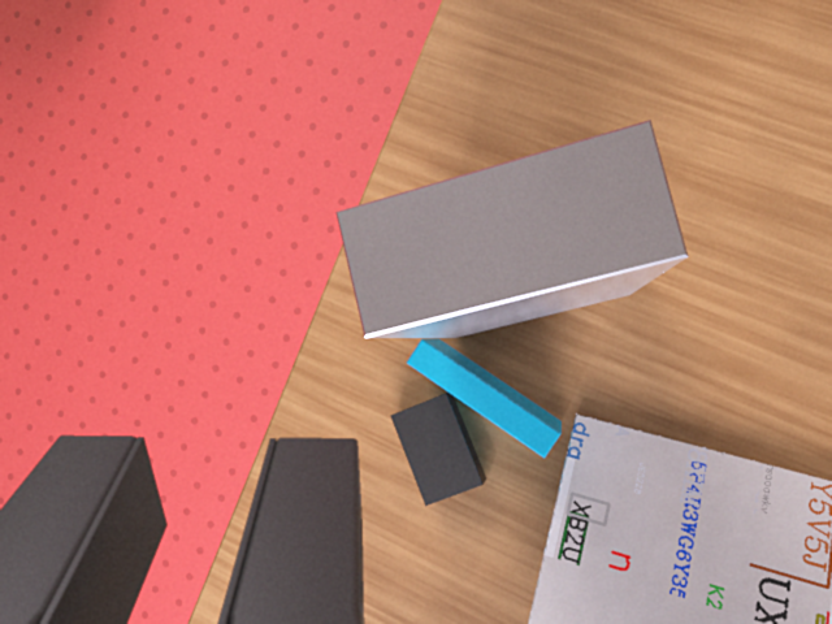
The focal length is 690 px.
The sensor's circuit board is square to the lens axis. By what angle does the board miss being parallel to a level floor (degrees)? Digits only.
12

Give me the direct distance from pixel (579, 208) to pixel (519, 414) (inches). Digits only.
6

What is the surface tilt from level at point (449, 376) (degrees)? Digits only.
0

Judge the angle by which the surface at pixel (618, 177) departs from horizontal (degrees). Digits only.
0

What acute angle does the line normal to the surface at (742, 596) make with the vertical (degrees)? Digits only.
19

